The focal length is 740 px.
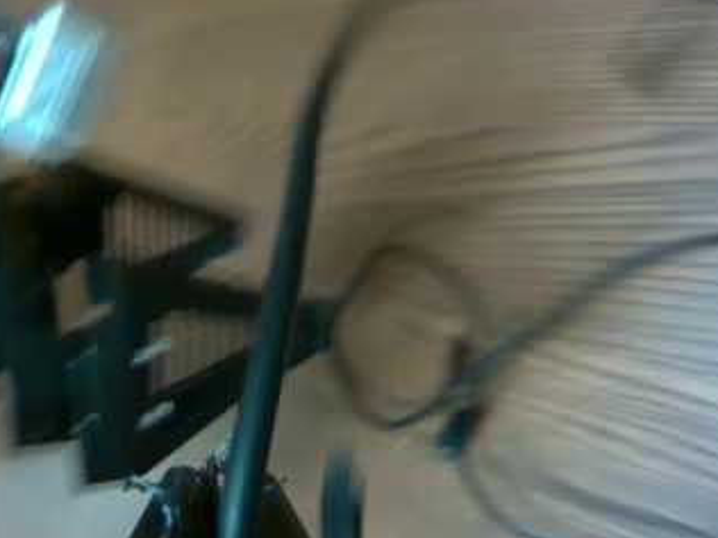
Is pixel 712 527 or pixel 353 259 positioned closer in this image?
pixel 712 527

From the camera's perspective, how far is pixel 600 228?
1.381 feet

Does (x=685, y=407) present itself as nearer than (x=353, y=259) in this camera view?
Yes

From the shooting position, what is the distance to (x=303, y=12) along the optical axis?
0.565 metres

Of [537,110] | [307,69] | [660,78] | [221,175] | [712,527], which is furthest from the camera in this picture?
[221,175]

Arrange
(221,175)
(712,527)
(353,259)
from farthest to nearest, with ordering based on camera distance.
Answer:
(221,175) > (353,259) > (712,527)

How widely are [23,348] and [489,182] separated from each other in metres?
0.321

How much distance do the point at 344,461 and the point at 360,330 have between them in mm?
90

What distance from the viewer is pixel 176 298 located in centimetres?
20.4

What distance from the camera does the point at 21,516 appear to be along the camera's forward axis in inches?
30.06

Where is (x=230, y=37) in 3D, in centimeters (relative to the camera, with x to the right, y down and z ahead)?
(-11.0, -19.9, 61.5)

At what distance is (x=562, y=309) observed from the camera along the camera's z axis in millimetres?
431

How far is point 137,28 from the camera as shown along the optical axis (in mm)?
700

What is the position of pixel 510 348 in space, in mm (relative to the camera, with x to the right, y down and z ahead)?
(85, 45, 447)

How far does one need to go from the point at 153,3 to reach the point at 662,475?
57.9cm

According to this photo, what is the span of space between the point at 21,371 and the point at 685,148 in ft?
1.106

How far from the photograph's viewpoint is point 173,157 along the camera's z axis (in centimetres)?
64.9

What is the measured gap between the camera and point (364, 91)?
0.523m

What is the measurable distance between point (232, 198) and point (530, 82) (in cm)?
25.6

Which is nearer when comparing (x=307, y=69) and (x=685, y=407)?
(x=685, y=407)

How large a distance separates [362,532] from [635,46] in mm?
337

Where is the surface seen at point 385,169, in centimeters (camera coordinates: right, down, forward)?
(1.6, -6.8, 50.8)

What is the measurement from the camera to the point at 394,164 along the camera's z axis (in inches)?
19.85
